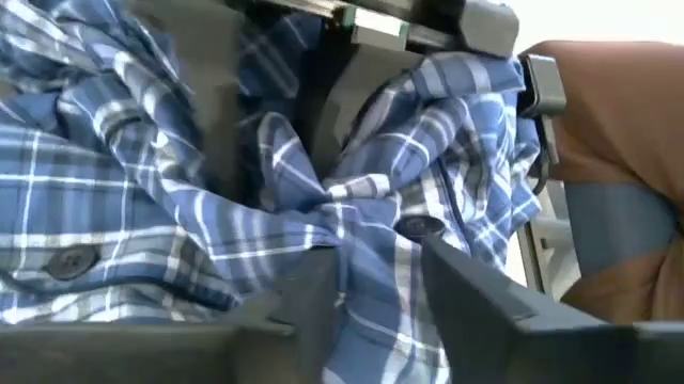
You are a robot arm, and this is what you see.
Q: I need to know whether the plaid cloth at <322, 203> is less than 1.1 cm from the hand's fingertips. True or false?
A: false
